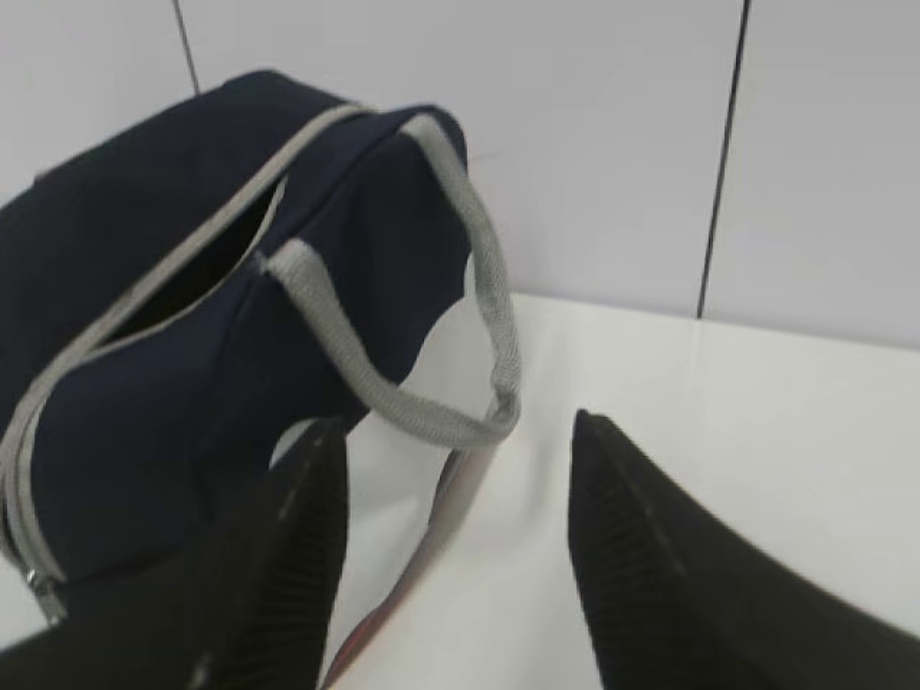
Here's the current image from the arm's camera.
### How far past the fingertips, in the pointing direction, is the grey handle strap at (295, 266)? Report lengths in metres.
roughly 0.106 metres

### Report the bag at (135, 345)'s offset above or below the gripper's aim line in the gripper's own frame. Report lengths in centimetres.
2.4 centimetres down

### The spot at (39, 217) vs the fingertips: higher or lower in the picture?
higher

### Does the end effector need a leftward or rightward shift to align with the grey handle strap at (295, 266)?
left

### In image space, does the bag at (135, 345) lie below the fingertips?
no

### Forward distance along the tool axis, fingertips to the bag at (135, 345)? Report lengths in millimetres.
roughly 97 millimetres

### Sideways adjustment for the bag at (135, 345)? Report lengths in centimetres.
9.6 centimetres left

